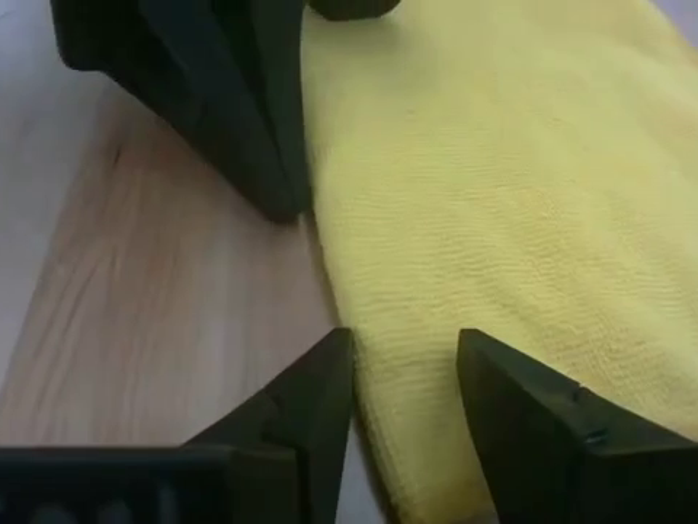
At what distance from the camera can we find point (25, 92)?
0.147m

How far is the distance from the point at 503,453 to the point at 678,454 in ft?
0.135

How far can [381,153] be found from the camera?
5.85 inches

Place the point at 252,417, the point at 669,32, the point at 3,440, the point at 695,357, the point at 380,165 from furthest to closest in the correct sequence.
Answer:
the point at 669,32 → the point at 380,165 → the point at 695,357 → the point at 3,440 → the point at 252,417

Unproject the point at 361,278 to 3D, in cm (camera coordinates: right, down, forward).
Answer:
(0.3, 0.4, 12.1)

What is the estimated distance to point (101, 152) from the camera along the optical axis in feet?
0.454

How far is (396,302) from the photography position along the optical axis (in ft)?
0.387

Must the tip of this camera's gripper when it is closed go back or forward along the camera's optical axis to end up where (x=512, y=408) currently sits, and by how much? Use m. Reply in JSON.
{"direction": "back", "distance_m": 0.032}

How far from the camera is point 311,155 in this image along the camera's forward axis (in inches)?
5.65

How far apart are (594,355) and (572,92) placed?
111mm

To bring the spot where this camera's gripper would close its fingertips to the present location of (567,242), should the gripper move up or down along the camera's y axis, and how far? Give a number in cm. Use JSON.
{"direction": "up", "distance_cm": 2.5}

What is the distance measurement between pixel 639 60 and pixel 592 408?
0.611 feet

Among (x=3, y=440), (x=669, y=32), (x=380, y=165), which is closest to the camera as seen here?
(x=3, y=440)

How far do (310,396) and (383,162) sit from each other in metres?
0.093

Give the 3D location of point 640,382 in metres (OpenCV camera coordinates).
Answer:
(0.070, 0.029, 0.111)

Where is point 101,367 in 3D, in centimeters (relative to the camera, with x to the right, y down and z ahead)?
(-5.5, 2.3, 10.5)

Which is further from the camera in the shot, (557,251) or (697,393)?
(557,251)

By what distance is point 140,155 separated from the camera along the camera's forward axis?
0.458ft

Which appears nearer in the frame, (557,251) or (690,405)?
(690,405)

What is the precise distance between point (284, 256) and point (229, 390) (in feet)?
0.125

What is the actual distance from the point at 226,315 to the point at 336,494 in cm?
5.1

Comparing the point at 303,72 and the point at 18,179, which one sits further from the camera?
the point at 303,72

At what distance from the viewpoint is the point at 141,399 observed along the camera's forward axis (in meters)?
0.102

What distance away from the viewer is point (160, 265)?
12.1 centimetres

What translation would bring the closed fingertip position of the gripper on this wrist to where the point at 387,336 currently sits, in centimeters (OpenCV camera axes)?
(-0.4, -0.1, 0.4)

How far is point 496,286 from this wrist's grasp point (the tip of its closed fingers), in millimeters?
32

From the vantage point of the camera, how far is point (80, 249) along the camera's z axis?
4.75 inches
